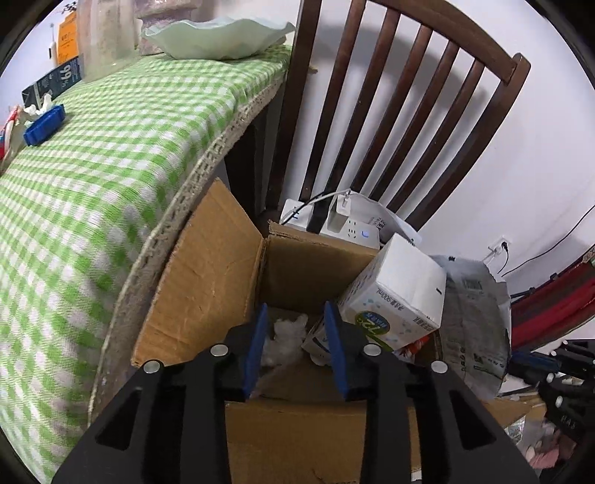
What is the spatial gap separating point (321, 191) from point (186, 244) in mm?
379

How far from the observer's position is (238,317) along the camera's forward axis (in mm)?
169

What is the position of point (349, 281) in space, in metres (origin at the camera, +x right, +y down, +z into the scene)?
(0.066, 0.037, 0.266)

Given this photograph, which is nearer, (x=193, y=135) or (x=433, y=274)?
(x=193, y=135)

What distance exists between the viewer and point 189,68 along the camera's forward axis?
0.174 m

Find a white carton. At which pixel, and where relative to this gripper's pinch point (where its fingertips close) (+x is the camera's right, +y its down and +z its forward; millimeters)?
(398, 294), offset (79, -1, 30)

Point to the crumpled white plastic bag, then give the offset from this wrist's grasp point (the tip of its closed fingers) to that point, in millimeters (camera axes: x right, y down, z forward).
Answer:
(286, 335), offset (-12, 97, 208)

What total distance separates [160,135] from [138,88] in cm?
12.4

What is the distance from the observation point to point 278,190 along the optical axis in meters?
0.464

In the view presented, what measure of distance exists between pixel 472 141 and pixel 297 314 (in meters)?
0.442

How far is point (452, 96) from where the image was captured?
0.270 m

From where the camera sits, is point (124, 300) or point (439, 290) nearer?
point (124, 300)

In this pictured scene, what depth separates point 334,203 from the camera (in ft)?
1.421

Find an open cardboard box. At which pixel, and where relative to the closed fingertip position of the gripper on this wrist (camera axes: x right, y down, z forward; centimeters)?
[208,283], offset (-5.7, -1.3, 1.4)

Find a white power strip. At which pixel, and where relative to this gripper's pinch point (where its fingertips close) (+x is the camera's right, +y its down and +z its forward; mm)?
(349, 227), offset (117, -83, 345)

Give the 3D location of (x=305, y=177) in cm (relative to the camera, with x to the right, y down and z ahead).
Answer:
(2.1, -14.8, 44.5)

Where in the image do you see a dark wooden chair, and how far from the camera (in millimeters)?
[412, 126], 312 millimeters

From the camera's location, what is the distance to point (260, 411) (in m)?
0.132

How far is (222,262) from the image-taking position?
0.529ft

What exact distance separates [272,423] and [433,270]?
188 mm

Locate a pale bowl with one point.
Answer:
(219, 37)

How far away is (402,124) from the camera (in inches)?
13.00
